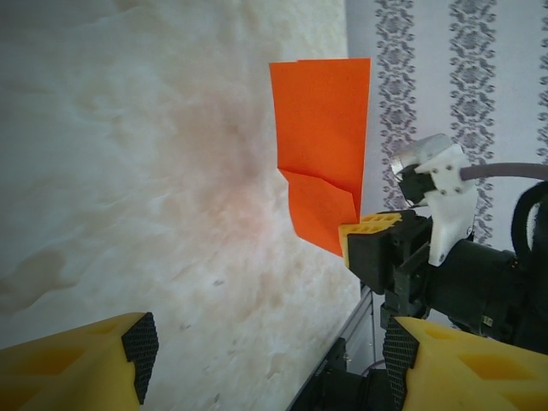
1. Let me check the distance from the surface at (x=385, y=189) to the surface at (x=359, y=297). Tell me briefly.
Estimated: 24cm.
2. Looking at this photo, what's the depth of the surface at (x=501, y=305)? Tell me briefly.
Its depth is about 20cm.
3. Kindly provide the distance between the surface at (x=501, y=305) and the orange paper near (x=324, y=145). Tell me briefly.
roughly 17cm
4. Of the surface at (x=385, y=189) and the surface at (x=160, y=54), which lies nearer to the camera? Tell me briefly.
I'd say the surface at (x=160, y=54).
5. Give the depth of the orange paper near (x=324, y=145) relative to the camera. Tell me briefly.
30cm, roughly.
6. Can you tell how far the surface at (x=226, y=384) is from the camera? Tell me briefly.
Somewhere near 33cm.
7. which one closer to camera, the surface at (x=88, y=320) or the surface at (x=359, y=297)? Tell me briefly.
the surface at (x=88, y=320)
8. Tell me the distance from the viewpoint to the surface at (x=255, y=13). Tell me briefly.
The depth is 37cm.
